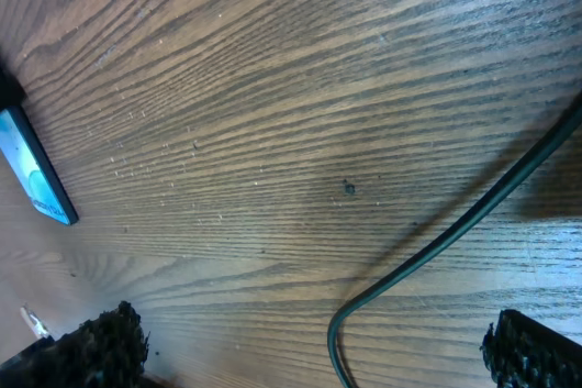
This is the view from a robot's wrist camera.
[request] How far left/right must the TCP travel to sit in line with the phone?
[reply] left 25.3 centimeters
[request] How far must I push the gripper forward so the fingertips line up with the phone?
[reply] ~20.8 centimeters
